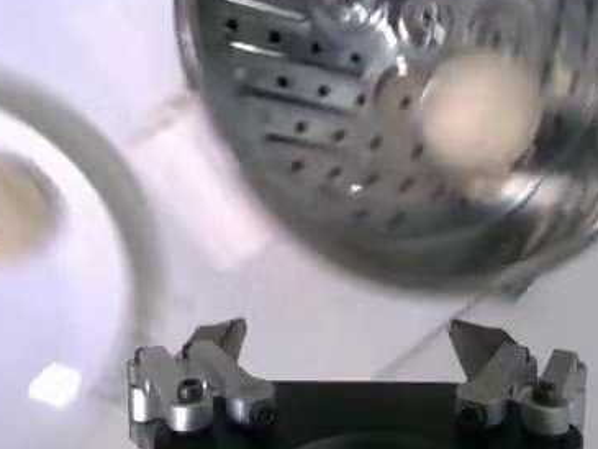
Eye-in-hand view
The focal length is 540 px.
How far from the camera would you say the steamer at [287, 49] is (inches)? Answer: 12.4
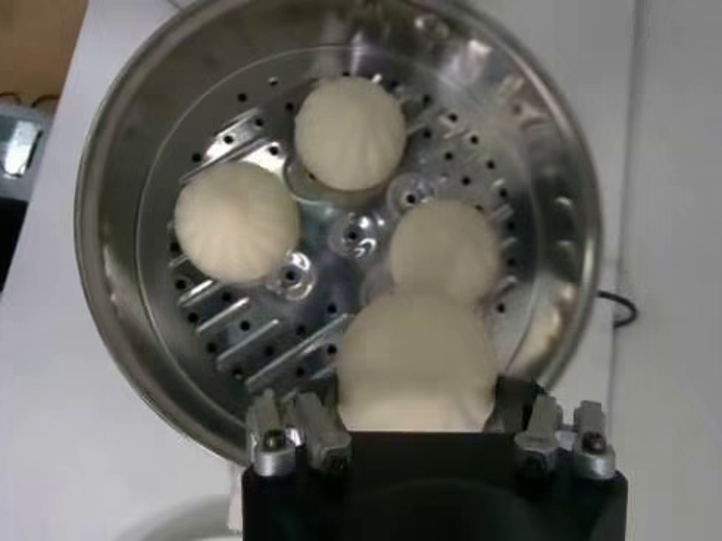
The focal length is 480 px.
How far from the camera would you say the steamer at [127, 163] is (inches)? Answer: 12.1
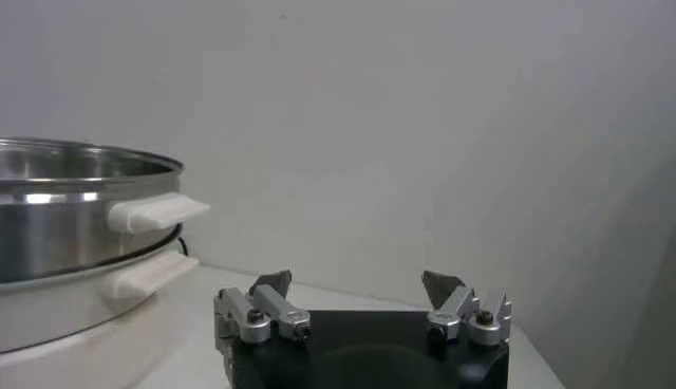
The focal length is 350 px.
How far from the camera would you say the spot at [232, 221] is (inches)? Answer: 25.4
